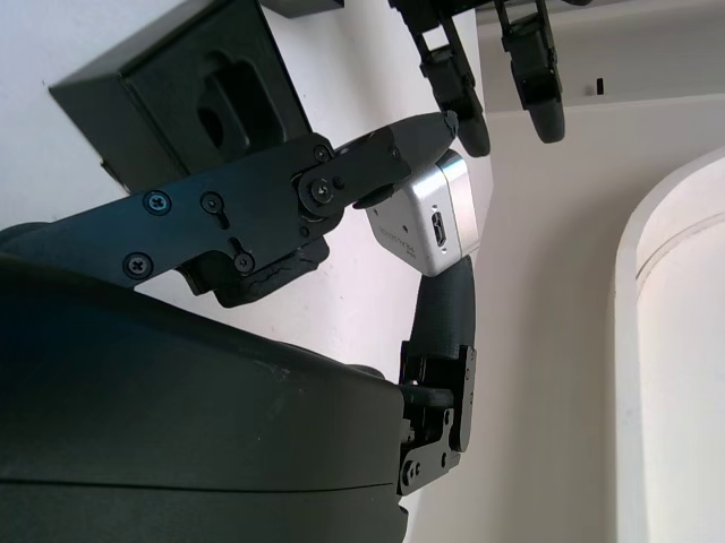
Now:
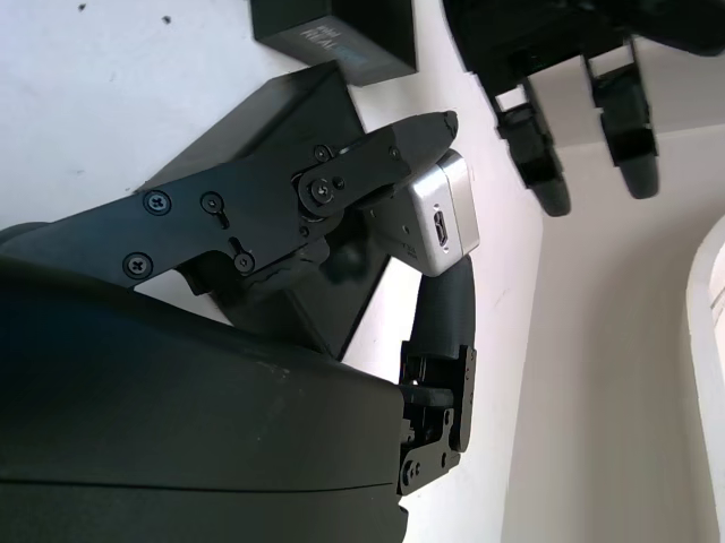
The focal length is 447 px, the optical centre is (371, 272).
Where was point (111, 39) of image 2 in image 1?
out of view
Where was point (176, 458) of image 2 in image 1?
on the gripper
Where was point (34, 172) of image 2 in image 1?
out of view
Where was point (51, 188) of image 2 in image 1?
out of view
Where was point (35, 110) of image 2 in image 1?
out of view
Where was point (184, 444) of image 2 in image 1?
on the gripper
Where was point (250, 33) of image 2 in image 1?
out of view
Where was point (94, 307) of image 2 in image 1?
on the gripper
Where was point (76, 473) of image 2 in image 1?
on the gripper
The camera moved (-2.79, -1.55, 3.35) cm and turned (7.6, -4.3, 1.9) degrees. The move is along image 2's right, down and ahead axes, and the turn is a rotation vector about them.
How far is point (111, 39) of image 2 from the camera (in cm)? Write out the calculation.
Same point in image 1: out of view, so can't triangulate
Estimated depth ≈ 13.6 cm
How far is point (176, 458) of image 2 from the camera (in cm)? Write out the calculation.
Same point in image 1: it moves with the camera, so can't triangulate
Estimated depth ≈ 5.7 cm
